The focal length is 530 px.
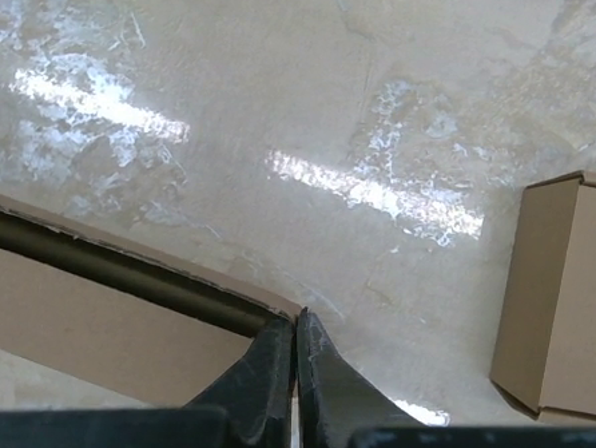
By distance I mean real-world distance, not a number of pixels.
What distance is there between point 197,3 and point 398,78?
4.72 inches

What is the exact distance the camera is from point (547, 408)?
23.2 cm

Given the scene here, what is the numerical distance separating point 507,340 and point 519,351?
1.7 cm

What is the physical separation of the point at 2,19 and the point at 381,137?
224mm

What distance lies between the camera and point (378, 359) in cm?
29.2

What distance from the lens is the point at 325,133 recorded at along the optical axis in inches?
11.68

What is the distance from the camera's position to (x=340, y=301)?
29.3cm

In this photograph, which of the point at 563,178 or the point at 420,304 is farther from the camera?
the point at 420,304

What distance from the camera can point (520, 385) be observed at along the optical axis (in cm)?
25.1

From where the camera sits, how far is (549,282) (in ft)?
0.791

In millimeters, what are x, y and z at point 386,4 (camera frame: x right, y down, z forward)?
(49, -121, 298)

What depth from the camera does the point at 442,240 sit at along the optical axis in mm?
294

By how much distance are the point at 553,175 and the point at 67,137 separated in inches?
10.77

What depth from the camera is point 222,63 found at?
0.981 feet

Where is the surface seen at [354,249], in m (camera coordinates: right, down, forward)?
(0.032, 0.014, 0.294)

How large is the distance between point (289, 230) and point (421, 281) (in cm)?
7.9

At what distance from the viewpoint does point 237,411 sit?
0.252ft

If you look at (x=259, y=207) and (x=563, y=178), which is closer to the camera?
(x=563, y=178)

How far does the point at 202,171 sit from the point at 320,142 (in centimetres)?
6.8

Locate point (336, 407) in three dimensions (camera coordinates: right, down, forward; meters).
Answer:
(0.006, 0.028, 0.078)

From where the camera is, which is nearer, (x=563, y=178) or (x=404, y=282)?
(x=563, y=178)
